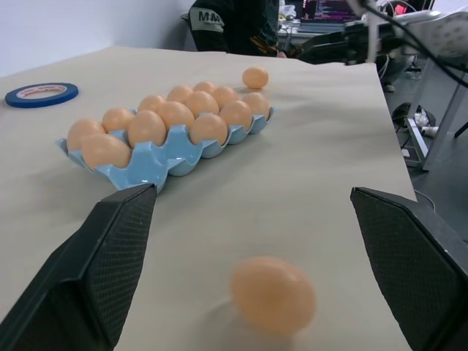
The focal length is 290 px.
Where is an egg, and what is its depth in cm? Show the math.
Location: (273, 295)
Endpoints: (230, 285), (315, 305)
Span in pixels = √((315 − 230)² + (305 − 285)²) = 87 px
Physical span ≈ 4.7 cm
Depth = focal length × physical span ÷ span in pixels = 290 × 4.7 ÷ 87 = 15.7 cm
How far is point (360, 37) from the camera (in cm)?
40.9
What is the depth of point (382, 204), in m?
0.083
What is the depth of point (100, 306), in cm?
6.2
